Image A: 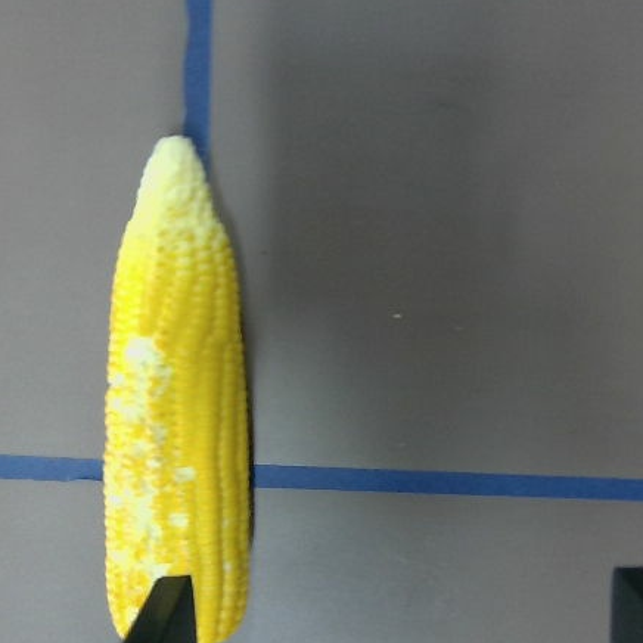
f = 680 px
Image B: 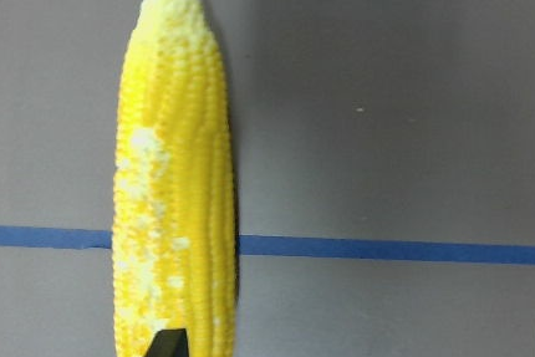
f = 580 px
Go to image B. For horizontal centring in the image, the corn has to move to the right.
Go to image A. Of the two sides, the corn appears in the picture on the left.
